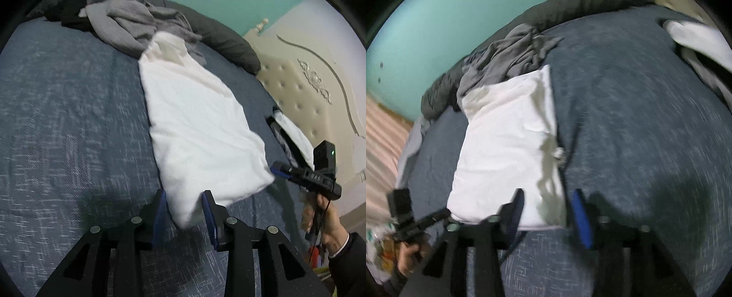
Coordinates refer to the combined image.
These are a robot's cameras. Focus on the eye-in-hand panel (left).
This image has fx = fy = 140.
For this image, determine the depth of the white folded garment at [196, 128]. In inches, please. 7.5
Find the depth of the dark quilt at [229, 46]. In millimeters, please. 610
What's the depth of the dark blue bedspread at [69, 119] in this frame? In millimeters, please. 108
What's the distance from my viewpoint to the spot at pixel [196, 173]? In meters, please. 0.139
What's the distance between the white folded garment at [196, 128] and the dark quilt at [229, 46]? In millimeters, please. 776
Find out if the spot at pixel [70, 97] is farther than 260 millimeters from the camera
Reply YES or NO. NO.
